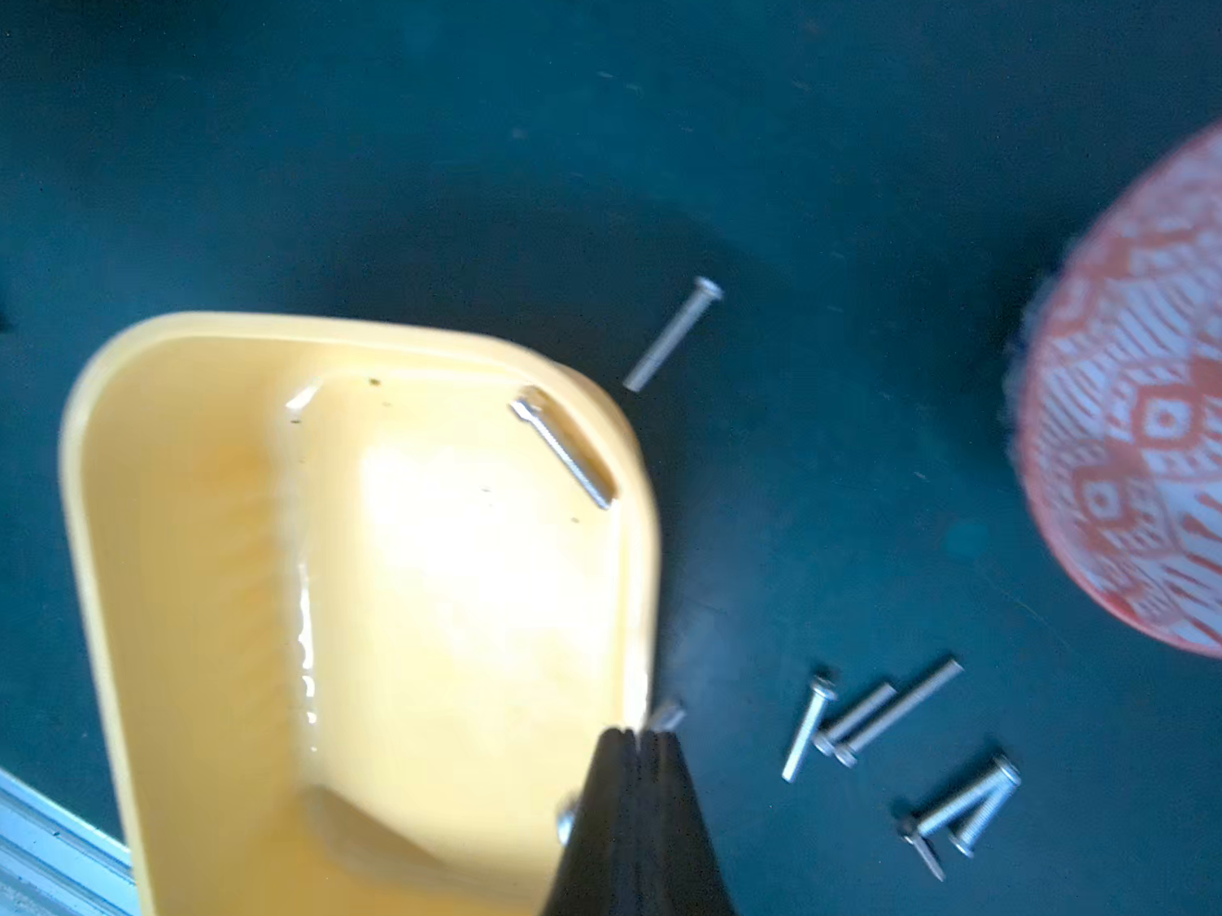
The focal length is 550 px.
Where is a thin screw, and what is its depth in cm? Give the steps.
Position in the image: (823, 694)
Edge pixels: (796, 773), (826, 679)
Size in pixels = sqrt((826 - 796)**2 + (773 - 679)**2) = 99 px
Actual size ~ 3.9 cm
Distance from the camera = focal length * actual size / size in pixels = 550 * 3.9 / 99 = 21.7 cm
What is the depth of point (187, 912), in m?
0.183
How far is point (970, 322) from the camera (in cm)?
17.4
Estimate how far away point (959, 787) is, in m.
0.208
